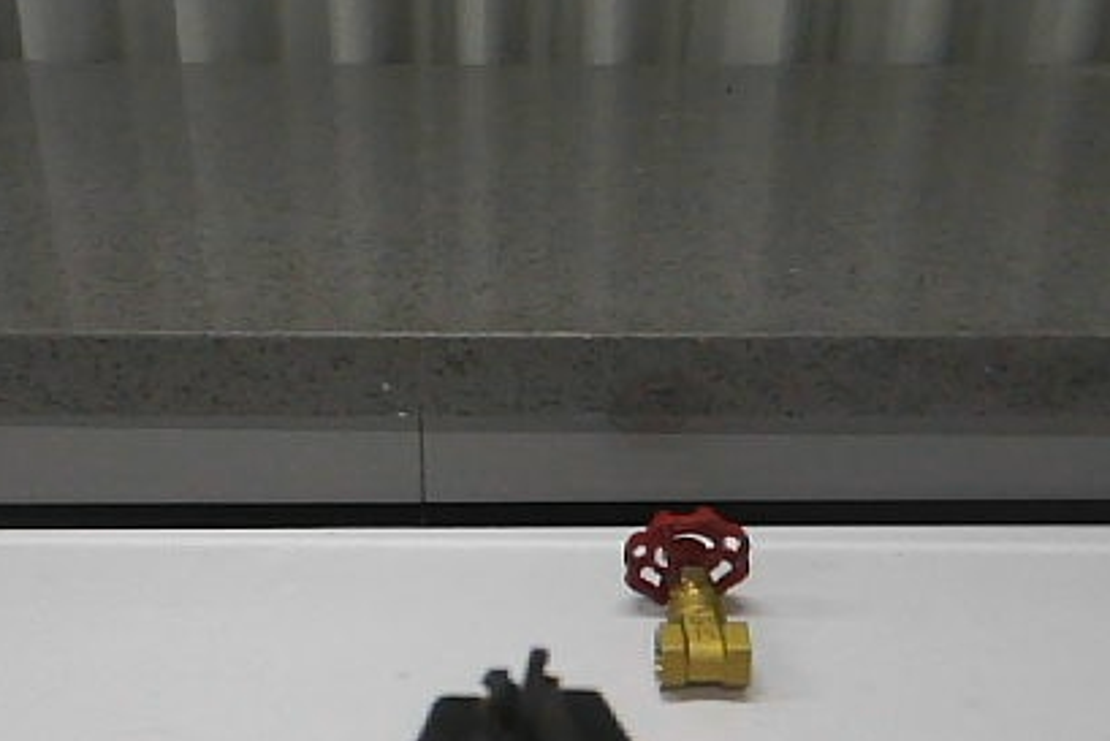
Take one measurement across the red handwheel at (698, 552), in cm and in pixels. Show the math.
True size ≈ 5.0 cm
Edge pixels: (625, 562), (746, 547)
Apparent size = √((746 - 625)² + (562 - 547)²) = 122 px
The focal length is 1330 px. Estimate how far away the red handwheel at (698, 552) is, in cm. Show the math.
Distance = focal length × true size / apparent size = 1330 × 5.0 / 122 = 54.5 cm
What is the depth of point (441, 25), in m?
1.078
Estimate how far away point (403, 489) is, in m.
0.622
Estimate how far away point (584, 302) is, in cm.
61.5
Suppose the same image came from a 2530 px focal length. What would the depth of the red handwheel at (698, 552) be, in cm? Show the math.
Distance = focal length × true size / apparent size = 2530 × 5.0 / 122 = 103.7 cm
